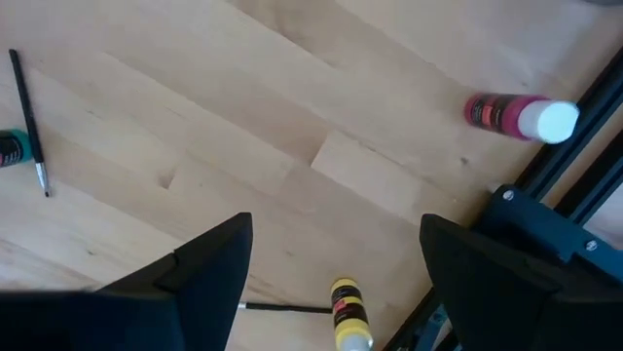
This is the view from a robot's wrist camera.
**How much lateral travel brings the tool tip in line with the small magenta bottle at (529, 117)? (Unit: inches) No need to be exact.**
right 5 in

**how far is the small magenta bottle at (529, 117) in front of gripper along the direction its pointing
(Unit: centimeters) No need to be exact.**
12 cm

